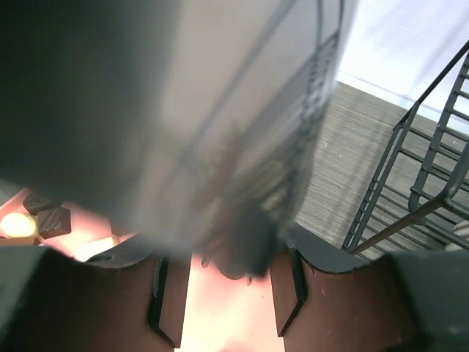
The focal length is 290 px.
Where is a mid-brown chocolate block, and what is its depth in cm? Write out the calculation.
Location: (54, 223)
Edge pixels: (51, 209), (57, 236)
Apparent size = sqrt((57 - 51)^2 + (236 - 209)^2) = 28 px
Physical size ≈ 2.7 cm
Depth = focal length * physical size / apparent size = 290 * 2.7 / 28 = 28.0 cm
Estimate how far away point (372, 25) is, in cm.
34.5
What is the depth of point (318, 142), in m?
0.341
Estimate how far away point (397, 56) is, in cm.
35.9
